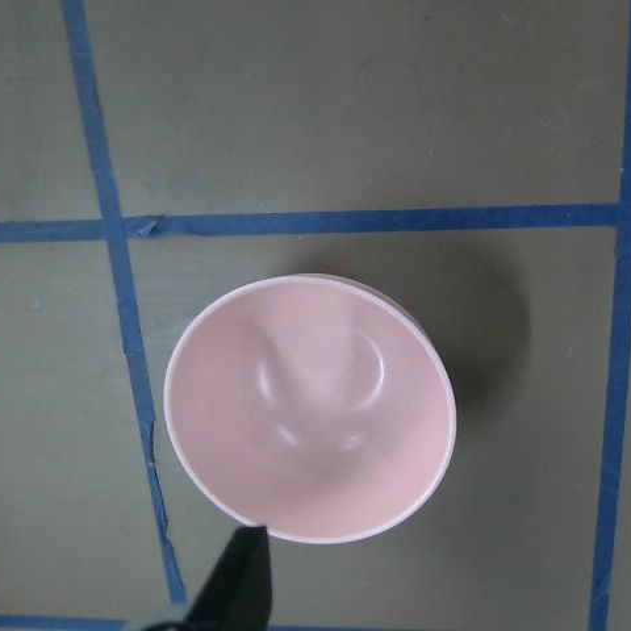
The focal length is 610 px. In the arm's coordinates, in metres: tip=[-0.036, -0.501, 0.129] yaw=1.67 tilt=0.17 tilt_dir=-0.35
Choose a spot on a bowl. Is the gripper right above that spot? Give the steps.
Bowl: at (309, 408)
Where the gripper would land: (453, 410)
Gap right in the picture: about -0.070 m
Gap up in the picture: about -0.020 m
Picture right, in the arm's axes = (cos(yaw), sin(yaw)) = (cos(1.67), sin(1.67)) = (-0.099, 0.995)
Picture up, in the arm's axes = (-sin(yaw), cos(yaw)) = (-0.995, -0.099)
Move = gap right * picture right + gap up * picture up = -0.070 * (-0.099, 0.995) + (-0.020) * (-0.995, -0.099) = (0.027, -0.068) m
Goal = tip + move = (-0.036, -0.501) + (0.027, -0.068) = (-0.009, -0.569) m
Length of the move = sqrt(0.027^2 + (-0.068)^2) = 0.073 m
Lined up (within 0.02 m)? 0.073 >= 0.02, so no
